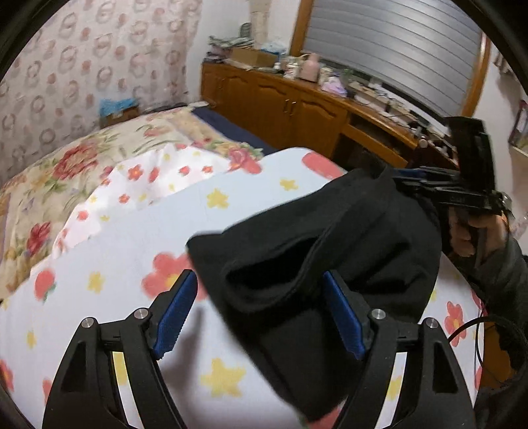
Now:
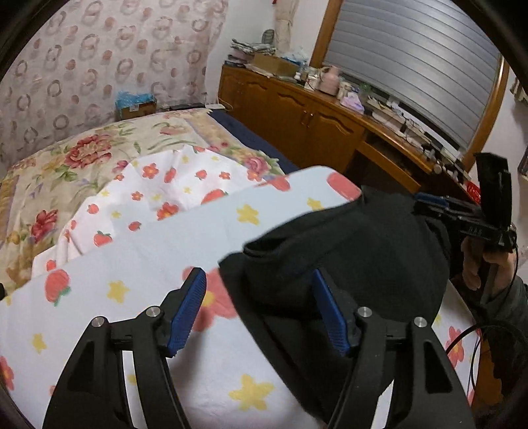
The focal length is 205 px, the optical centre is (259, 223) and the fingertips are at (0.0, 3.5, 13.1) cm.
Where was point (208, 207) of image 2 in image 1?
[178, 195]
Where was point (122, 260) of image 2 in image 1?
[101, 252]
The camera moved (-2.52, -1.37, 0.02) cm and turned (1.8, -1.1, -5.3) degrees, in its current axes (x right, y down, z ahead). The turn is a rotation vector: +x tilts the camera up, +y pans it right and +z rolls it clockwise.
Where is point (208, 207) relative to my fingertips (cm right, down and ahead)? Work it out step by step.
Same point in image 1: (178, 195)
Lens distortion: too large to triangulate
Estimated depth ~ 20.6 cm
Right of the camera = (x - centre x) * depth / focal length = (208 - 259) * 20.6 / 205 = -5.1 cm
Down from the camera = (y - centre y) * depth / focal length = (207 - 223) * 20.6 / 205 = -1.6 cm
From the fingertips = (right, down, depth) - fingertips = (-5.1, -1.6, 20.6) - (0.0, 3.5, 13.1) = (-5.1, -5.1, 7.5) cm
If I closed now, would that point be between the fingertips? no
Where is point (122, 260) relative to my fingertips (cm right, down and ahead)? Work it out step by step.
Same point in image 1: (101, 252)
Lens distortion: too large to triangulate
Estimated depth ~ 14.4 cm
Right of the camera ~ -11.7 cm
Down from the camera ~ 3.2 cm
From the fingertips = (right, down, depth) - fingertips = (-11.7, 3.2, 14.4) - (0.0, 3.5, 13.1) = (-11.7, -0.3, 1.3) cm
If I closed now, would that point be between the fingertips? no
